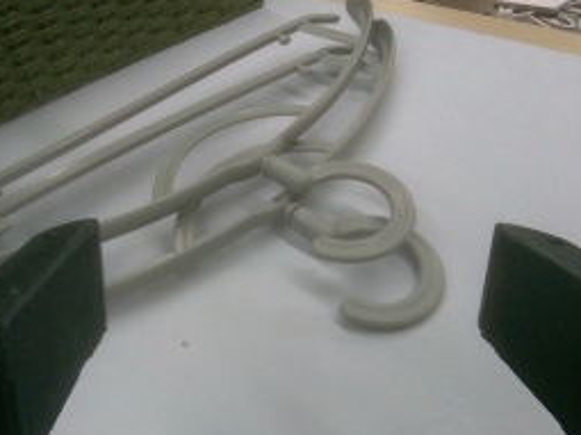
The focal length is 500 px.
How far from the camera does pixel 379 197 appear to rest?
28.4 cm

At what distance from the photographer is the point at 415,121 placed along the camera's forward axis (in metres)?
0.339

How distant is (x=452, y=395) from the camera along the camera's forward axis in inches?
7.77

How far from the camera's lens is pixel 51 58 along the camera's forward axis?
0.362 m

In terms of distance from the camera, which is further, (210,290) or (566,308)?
(210,290)

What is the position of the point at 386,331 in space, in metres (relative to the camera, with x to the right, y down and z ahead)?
(0.041, 0.049, 0.219)

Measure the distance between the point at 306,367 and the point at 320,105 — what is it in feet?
0.585

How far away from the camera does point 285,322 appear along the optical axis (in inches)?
8.75

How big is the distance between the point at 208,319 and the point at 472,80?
274 millimetres

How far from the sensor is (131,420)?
189 mm

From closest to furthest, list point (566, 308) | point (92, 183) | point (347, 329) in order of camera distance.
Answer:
point (566, 308), point (347, 329), point (92, 183)

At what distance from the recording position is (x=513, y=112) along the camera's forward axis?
0.344m

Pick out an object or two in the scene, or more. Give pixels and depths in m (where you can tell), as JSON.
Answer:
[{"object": "basket", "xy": [48, 7], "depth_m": 0.346}, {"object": "hangers", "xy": [267, 153]}]

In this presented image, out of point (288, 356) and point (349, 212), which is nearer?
point (288, 356)

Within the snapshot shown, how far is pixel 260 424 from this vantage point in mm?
189

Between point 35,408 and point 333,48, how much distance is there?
374 millimetres

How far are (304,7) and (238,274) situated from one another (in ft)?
1.162

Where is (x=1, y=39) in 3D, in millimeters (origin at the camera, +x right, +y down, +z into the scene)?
(-204, -126, 330)
